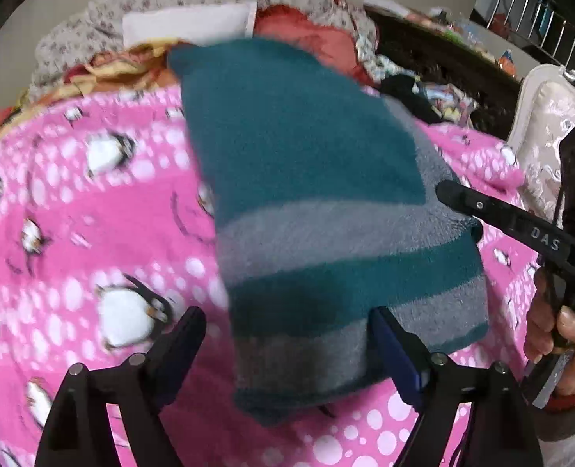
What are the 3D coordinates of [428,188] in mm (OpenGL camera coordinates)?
(103, 34, -151)

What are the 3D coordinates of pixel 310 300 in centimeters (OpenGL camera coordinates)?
(1.1, -3.1, -10.9)

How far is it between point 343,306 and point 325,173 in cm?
7.6

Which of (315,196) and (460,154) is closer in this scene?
(315,196)

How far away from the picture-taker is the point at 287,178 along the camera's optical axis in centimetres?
13.4

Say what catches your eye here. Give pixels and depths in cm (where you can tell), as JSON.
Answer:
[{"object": "cream chair", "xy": [547, 122]}, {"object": "dark cluttered cabinet", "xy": [439, 59]}, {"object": "pink penguin blanket", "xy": [94, 223], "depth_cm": 14.0}, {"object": "white pillow", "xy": [189, 22]}]

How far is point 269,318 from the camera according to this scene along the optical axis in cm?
10.9

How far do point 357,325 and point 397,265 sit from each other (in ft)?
0.135

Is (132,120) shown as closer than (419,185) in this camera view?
No

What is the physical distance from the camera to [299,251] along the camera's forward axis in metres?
0.118

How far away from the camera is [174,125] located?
0.596 ft

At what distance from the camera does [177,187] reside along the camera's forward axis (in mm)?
175

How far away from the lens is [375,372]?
102mm

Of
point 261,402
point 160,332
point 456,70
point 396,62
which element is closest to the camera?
point 261,402

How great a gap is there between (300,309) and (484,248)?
1.034 ft

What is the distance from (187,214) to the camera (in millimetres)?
175

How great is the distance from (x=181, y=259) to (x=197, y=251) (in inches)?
0.54

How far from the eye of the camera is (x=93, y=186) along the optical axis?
0.146 metres
